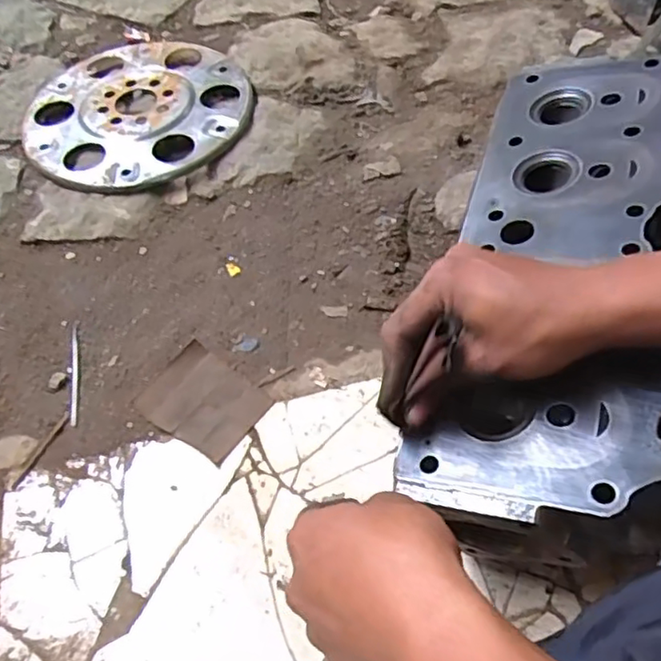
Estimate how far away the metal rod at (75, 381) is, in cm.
56.1
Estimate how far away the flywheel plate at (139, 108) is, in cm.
73.7
